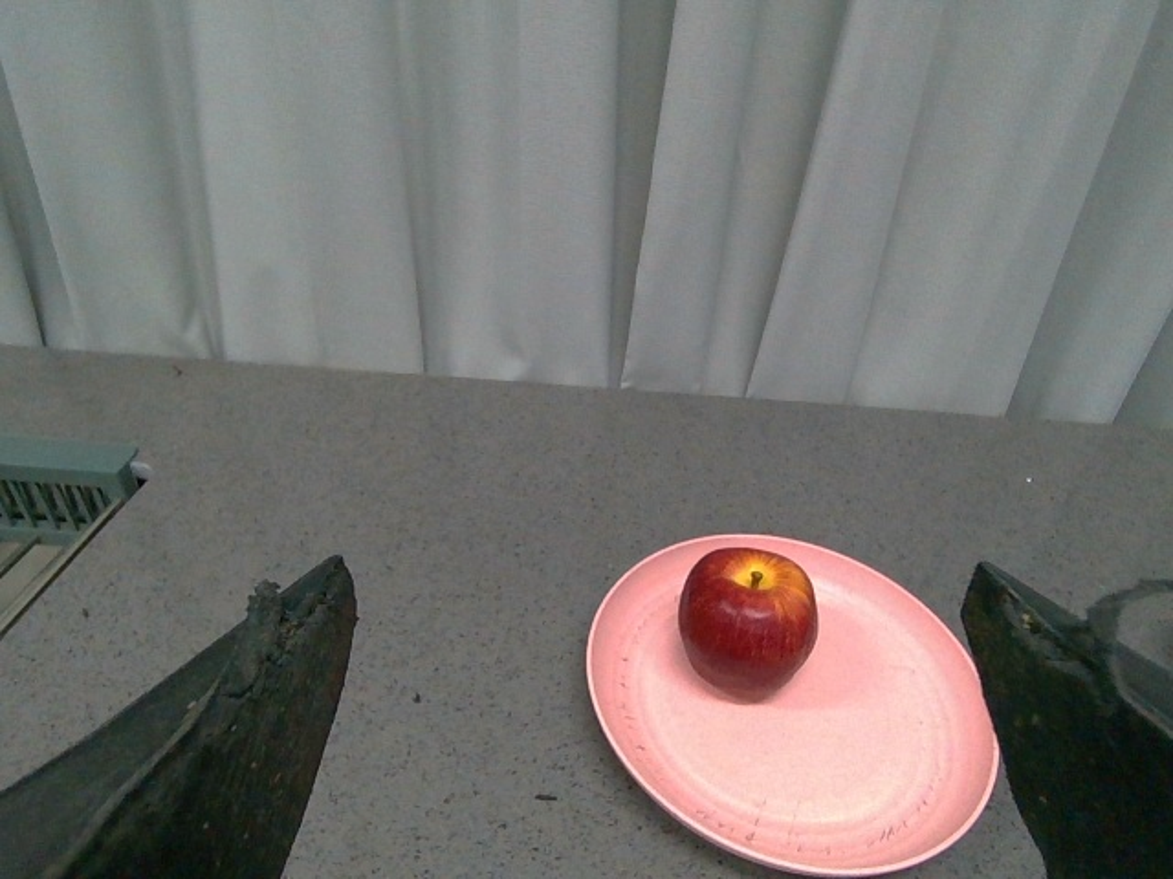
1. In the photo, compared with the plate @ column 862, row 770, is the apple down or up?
up
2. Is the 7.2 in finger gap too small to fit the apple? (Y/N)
N
